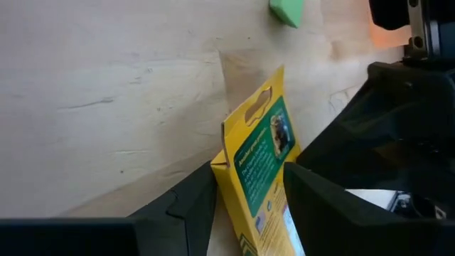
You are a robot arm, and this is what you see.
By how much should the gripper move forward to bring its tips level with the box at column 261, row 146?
Along the tool axis, the box at column 261, row 146 sits beyond the tool tip by 1.3cm.
